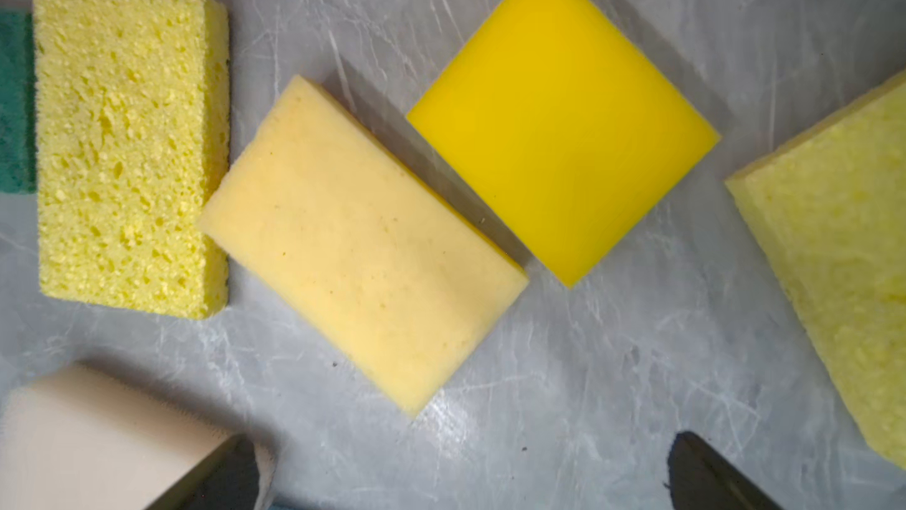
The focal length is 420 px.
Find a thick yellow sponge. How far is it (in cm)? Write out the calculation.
Pixel: (133, 79)
Opposite edges: (38, 152), (228, 152)
Apparent size = 228 - 38 = 190 px
True size ≈ 7.8 cm
Distance = focal length · true size / apparent size = 420 · 7.8 / 190 = 17.2 cm
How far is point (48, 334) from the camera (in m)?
0.20
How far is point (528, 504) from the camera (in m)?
0.19
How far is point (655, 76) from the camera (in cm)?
14.7
